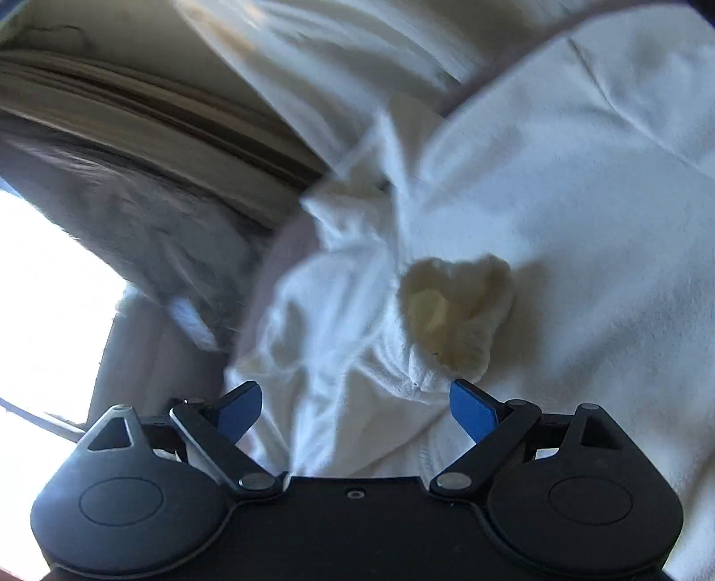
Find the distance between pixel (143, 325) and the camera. approx. 82.4 centimeters
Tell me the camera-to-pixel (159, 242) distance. approx. 82.4 centimeters
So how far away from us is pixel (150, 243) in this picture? approx. 81.7 centimeters
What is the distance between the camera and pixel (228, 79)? approx. 72.4 centimeters
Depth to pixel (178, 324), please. approx. 87.0 centimeters
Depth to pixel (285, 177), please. approx. 93.9 centimeters
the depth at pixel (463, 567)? approx. 3.9 centimeters
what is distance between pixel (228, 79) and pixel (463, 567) approx. 106.5 centimeters
